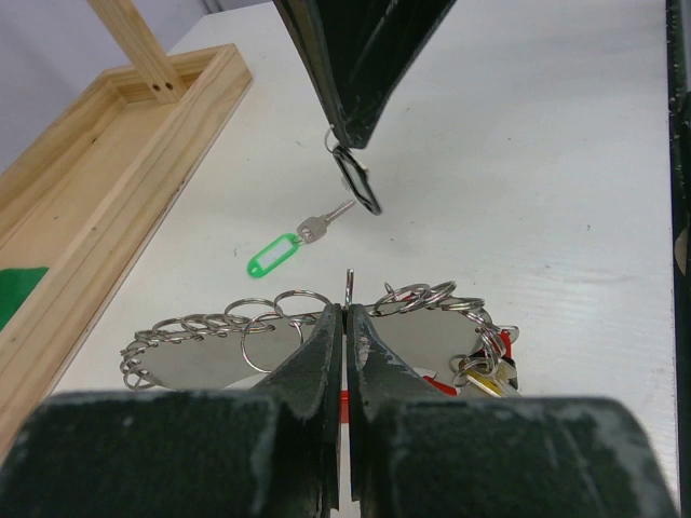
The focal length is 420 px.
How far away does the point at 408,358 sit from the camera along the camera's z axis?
6.54 inches

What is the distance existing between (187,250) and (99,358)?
0.111 meters

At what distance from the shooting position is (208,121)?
46.8cm

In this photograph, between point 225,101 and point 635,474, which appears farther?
point 225,101

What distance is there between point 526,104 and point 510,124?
2.9cm

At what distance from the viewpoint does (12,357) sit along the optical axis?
0.301m

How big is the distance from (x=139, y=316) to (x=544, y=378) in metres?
0.304

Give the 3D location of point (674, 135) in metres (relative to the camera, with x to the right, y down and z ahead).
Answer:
(0.224, -0.085, 0.290)

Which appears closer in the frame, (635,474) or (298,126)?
(635,474)

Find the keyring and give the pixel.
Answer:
[423, 292]

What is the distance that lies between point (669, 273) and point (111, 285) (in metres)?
0.414

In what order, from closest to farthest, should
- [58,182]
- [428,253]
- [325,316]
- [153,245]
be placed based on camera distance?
[325,316], [428,253], [153,245], [58,182]

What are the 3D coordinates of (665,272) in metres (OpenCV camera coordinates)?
(0.177, 0.008, 0.235)

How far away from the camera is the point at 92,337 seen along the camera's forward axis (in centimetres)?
34.8

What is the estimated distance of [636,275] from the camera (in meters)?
0.239

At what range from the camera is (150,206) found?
403 millimetres

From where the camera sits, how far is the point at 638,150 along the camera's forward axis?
291mm

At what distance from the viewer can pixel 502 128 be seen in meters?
0.345
